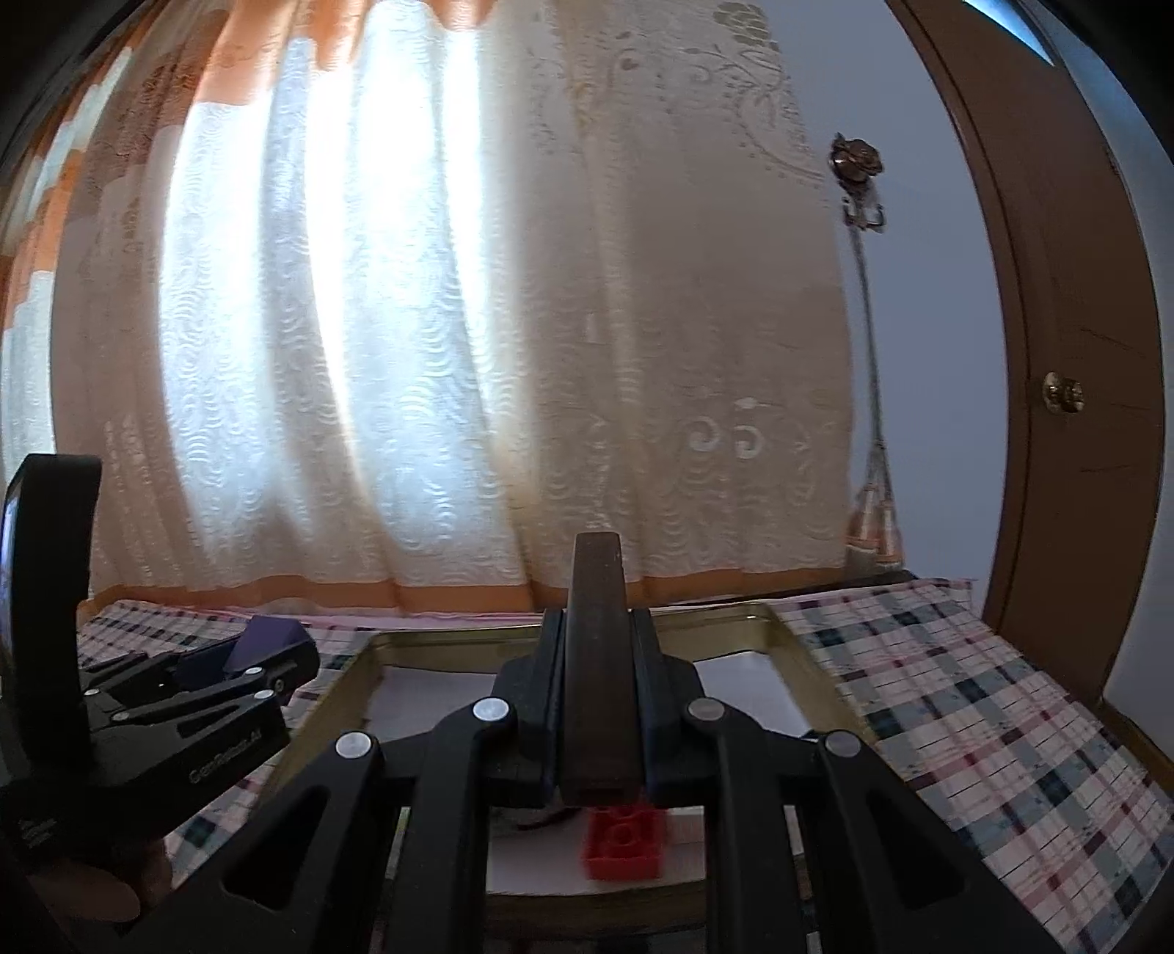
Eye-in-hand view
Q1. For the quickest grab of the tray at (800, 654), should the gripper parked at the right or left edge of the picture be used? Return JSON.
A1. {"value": "right"}

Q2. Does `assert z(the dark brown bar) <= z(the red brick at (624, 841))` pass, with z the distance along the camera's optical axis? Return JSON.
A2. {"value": "yes"}

